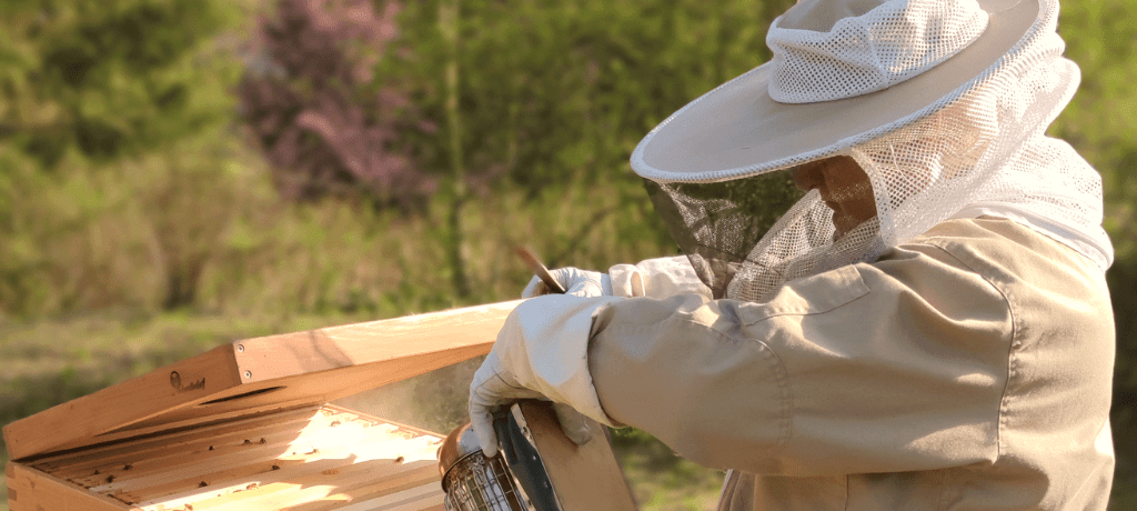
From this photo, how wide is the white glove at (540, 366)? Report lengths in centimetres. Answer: 14 cm
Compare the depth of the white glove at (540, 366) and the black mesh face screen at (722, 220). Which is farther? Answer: the black mesh face screen
